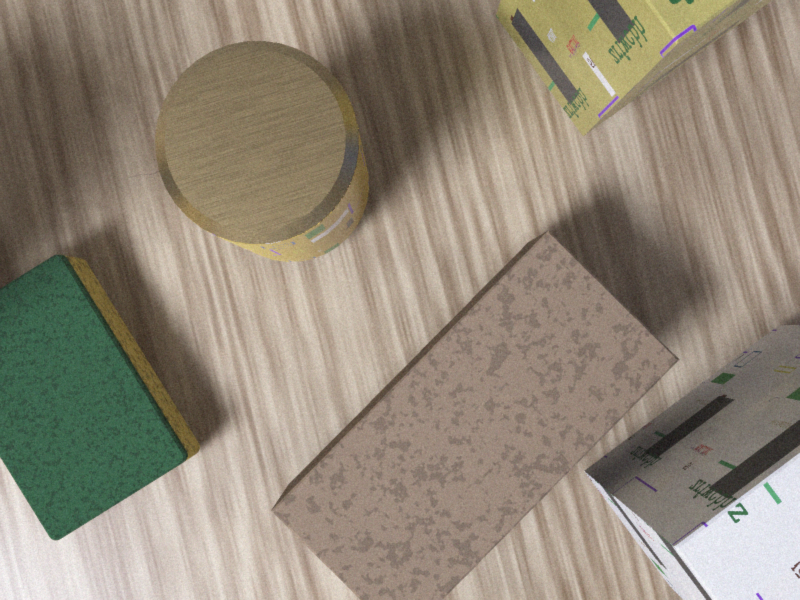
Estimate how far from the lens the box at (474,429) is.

0.405 m

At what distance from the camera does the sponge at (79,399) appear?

0.436 m

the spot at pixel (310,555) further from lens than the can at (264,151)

yes

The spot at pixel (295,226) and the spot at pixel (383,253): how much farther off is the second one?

0.121 m

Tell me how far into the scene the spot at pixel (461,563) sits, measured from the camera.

0.404 m

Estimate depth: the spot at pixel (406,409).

0.405 m

